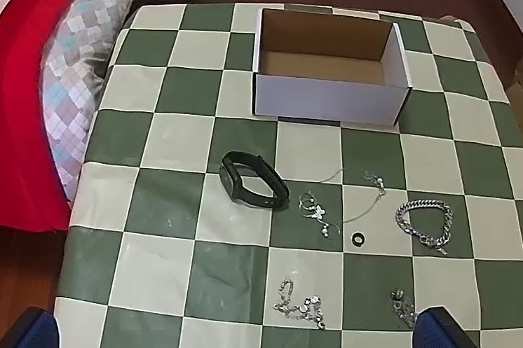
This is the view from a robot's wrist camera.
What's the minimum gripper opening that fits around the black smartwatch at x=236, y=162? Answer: Approx. 7.4 cm.
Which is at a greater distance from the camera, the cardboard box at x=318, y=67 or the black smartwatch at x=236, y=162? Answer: The cardboard box.
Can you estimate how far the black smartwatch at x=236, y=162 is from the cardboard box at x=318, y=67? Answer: Approx. 18.8 cm.
